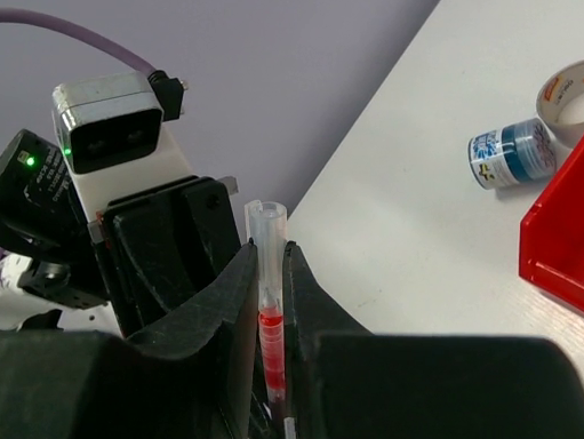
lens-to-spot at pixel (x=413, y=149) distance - 662 mm
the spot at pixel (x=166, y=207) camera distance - 219 mm
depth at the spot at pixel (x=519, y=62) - 584 mm
